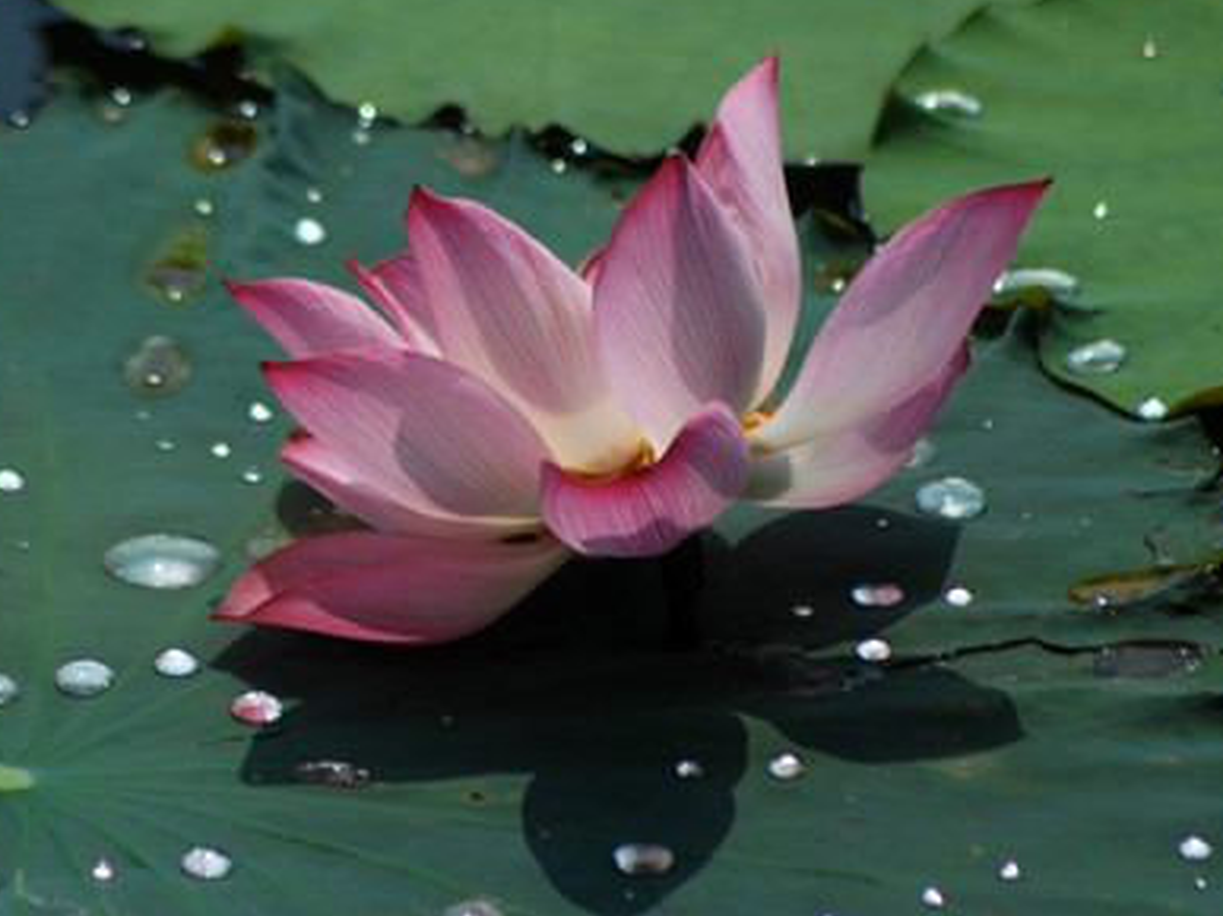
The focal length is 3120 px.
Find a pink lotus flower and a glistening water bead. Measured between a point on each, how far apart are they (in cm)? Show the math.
Pink lotus flower: pixel (597, 385), depth ~ 57.2 cm
Glistening water bead: pixel (163, 559), depth ~ 60.8 cm
Offset in the image plane ~ 8.9 cm
Depth offset = 60.8 - 57.2 = 3.6 cm
Distance = sqrt(offset in the image plane**2 + depth offset**2) = sqrt(8.9**2 + 3.6**2) = 9.6 cm
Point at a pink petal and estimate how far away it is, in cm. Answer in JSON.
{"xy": [391, 584], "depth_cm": 57.1}
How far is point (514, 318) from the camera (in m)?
0.568
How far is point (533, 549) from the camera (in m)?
0.583
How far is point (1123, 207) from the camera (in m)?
0.731
